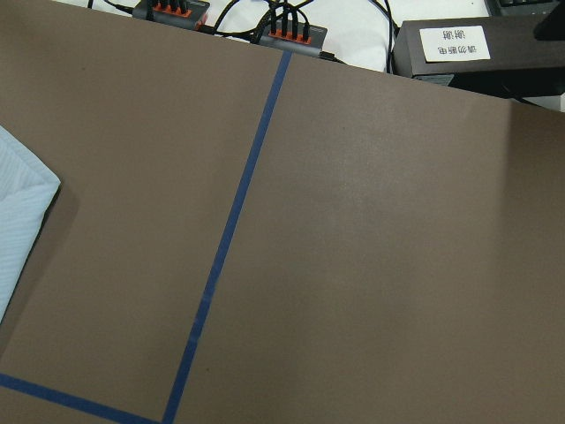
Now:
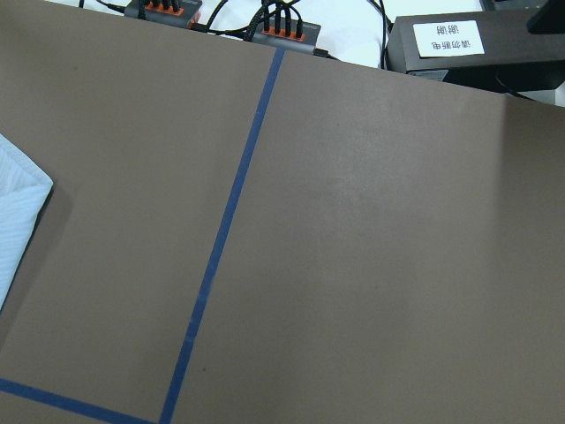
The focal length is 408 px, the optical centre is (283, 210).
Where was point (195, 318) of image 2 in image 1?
[199, 318]
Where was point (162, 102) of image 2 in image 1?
[170, 103]
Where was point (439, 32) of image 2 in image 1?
[445, 37]
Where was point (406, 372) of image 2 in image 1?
[408, 375]
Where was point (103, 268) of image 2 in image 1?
[109, 268]
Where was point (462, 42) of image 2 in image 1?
[468, 48]
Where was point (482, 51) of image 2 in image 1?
[488, 57]
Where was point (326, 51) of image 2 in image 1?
[332, 54]
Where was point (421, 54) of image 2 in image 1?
[427, 59]
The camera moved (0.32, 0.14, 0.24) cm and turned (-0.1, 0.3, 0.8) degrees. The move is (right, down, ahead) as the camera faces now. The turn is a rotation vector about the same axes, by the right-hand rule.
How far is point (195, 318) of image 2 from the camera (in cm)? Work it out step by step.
Match in image 1: (199, 318)
Lens distortion: small
Without the rotation = (199, 318) rotated by (0.1, -0.3, -0.8) degrees = (198, 319)
Shift in x = 198 - 195 = 3 px, too small to triangulate
Estimated depth ≈ 37.8 cm
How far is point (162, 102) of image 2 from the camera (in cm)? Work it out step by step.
Match in image 1: (170, 103)
Lens distortion: small
Without the rotation = (170, 103) rotated by (0.1, -0.3, -0.8) degrees = (166, 104)
Shift in x = 166 - 162 = 4 px, too small to triangulate
Estimated depth ≈ 44.2 cm
